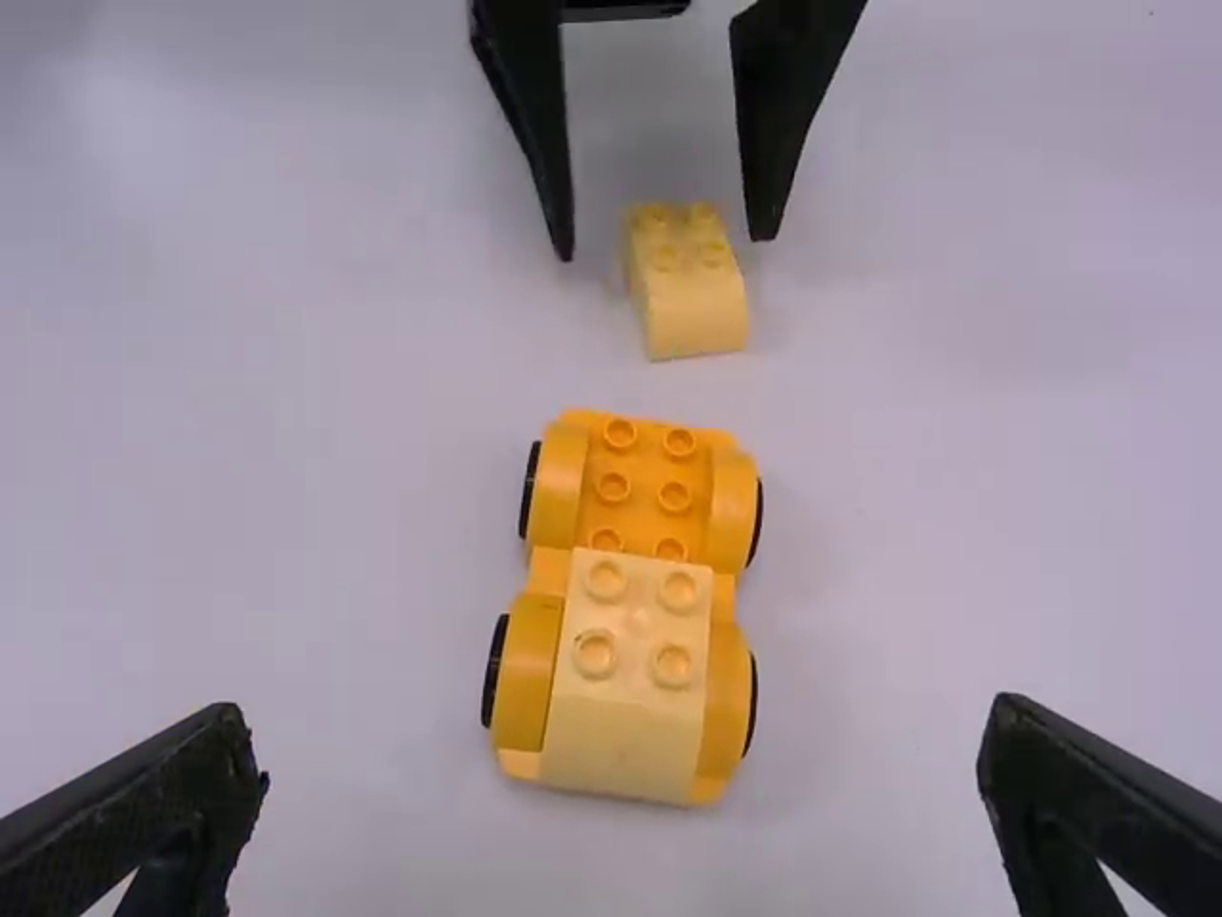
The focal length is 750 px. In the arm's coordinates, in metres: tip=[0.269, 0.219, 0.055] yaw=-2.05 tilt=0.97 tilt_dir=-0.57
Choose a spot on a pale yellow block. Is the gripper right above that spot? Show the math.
Pale yellow block: pixel (631, 686)
Where the gripper would land: (570, 811)
Offset right in the image ≈ 0.010 m
Offset up in the image ≈ 0.020 m
Image right, in the arm's axes = (cos(yaw), sin(yaw)) = (cos(-2.05), sin(-2.05)) = (-0.461, -0.887)
Image up, in the arm's axes = (-sin(yaw), cos(yaw)) = (0.887, -0.461)
Move = offset right × image right + offset up × image up = 0.010 × (-0.461, -0.887) + 0.020 × (0.887, -0.461) = (0.013, -0.018) m
New position = tip + move = (0.269, 0.219) + (0.013, -0.018) = (0.282, 0.201) m
Distance to move = √(0.013² + (-0.018)²) = 0.022 m
Lined up (within 0.02 m)? 0.022 ≥ 0.02, so no
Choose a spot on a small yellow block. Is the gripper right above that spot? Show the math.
Small yellow block: pixel (680, 266)
Where the gripper would land: (570, 811)
Offset right in the image ≈ 0.029 m
Offset up in the image ≈ 0.152 m
Image right, in the arm's axes = (cos(yaw), sin(yaw)) = (cos(-2.05), sin(-2.05)) = (-0.461, -0.887)
Image up, in the arm's axes = (-sin(yaw), cos(yaw)) = (0.887, -0.461)
Move = offset right × image right + offset up × image up = 0.029 × (-0.461, -0.887) + 0.152 × (0.887, -0.461) = (0.121, -0.096) m
New position = tip + move = (0.269, 0.219) + (0.121, -0.096) = (0.390, 0.123) m
Distance to move = √(0.121² + (-0.096)²) = 0.154 m
Lined up (within 0.02 m)? 0.154 ≥ 0.02, so no
